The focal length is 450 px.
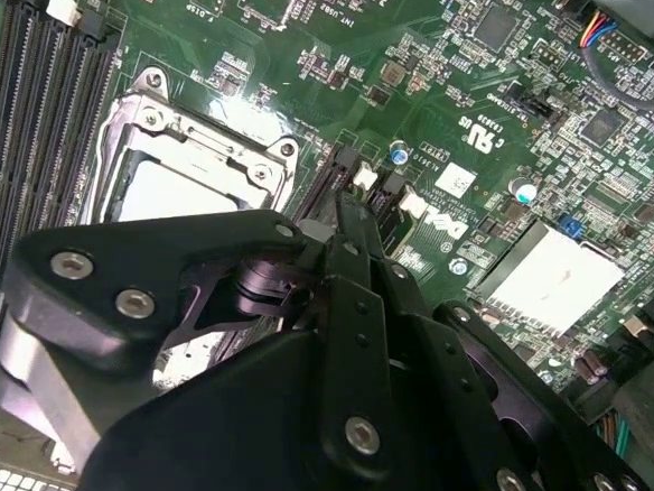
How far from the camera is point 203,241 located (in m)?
0.096

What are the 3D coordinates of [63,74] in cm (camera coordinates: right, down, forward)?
(-9.8, -6.3, 16.0)

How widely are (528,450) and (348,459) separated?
0.060 m

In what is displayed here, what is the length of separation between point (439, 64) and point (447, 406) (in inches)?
4.95

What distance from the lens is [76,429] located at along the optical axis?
0.064 metres

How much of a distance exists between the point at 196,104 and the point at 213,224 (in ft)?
0.273

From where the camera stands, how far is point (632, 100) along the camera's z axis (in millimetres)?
163

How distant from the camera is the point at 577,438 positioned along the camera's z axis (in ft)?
0.310

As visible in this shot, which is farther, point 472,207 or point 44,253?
point 472,207

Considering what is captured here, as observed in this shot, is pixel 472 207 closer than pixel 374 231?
No

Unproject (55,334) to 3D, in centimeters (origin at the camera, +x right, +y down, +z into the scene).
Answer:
(-4.2, 1.4, 6.7)

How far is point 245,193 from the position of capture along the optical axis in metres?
0.180

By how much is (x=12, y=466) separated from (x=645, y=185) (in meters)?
0.330

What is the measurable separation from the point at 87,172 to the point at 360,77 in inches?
4.61

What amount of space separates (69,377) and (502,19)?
0.165m

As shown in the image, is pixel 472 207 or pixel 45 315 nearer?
pixel 45 315

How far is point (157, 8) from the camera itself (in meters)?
0.151

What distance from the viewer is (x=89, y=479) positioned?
5.1 cm

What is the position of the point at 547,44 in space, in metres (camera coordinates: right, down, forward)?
(0.078, -0.071, 0.157)

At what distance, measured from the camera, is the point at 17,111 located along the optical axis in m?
0.167

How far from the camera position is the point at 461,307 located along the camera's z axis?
13.1 cm

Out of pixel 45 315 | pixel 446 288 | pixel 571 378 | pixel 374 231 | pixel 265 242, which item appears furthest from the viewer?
pixel 571 378

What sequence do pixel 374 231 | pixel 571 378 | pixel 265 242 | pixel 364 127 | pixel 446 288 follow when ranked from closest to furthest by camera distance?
pixel 265 242, pixel 374 231, pixel 364 127, pixel 446 288, pixel 571 378
